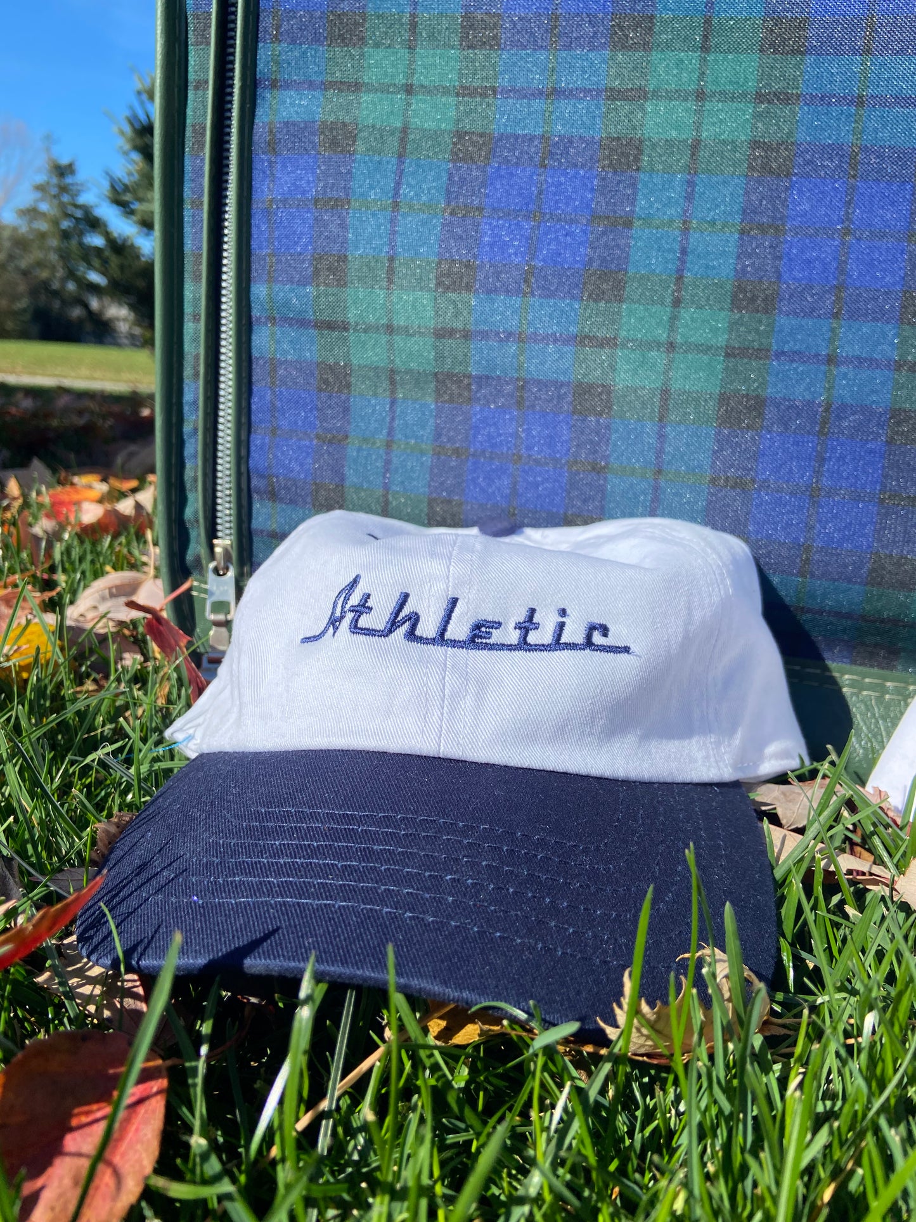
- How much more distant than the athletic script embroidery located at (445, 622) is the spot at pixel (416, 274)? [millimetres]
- 79 mm.
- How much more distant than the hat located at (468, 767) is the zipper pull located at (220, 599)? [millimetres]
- 124 mm.
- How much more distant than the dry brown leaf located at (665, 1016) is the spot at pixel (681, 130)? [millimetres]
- 152 mm.
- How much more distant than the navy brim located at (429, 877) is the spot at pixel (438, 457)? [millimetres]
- 166 mm.
